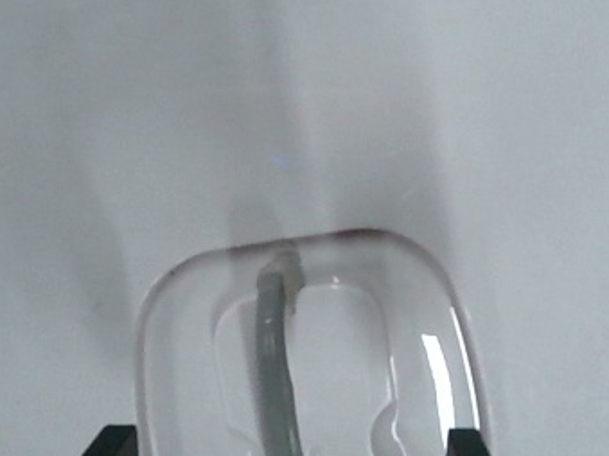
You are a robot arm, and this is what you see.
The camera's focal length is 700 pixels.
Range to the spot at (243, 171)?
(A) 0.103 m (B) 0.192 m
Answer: B
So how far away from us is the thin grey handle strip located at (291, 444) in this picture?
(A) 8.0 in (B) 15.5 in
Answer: A
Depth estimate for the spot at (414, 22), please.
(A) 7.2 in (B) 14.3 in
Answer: A
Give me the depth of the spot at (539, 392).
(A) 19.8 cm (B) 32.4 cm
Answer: A
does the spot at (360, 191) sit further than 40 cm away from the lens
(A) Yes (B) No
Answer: B
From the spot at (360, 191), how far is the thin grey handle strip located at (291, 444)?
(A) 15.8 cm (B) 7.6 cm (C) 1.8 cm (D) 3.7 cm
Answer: B
